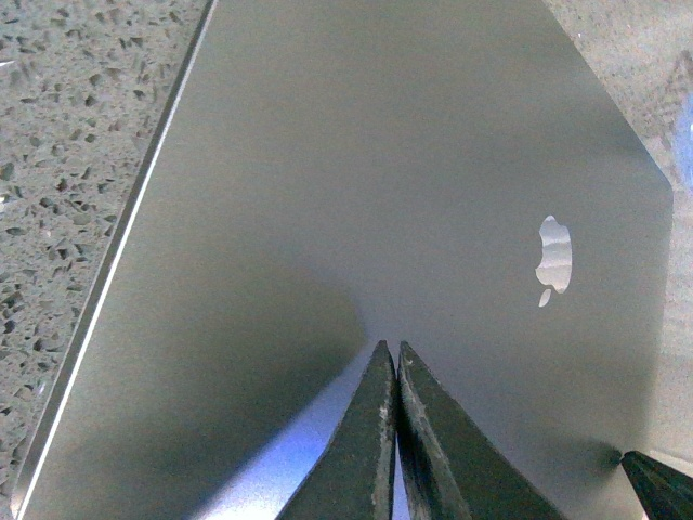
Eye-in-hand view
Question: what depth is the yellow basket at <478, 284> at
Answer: There isn't a yellow basket in this view.

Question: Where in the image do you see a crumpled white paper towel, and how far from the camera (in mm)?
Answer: The camera can't see the crumpled white paper towel from here.

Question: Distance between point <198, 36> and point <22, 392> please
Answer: 74 millimetres.

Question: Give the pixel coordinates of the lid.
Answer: <379, 163>

